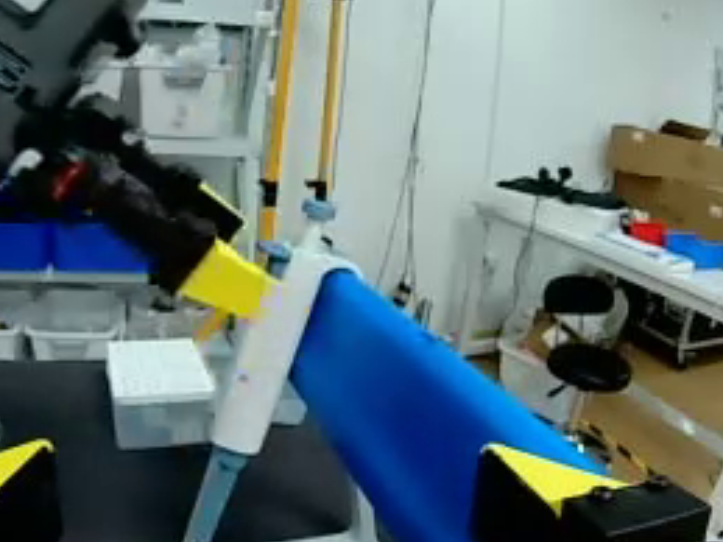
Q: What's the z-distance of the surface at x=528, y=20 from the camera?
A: ~2.75 m
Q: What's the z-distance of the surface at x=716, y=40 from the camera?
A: ~3.42 m
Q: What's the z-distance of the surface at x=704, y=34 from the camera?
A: ~3.35 m
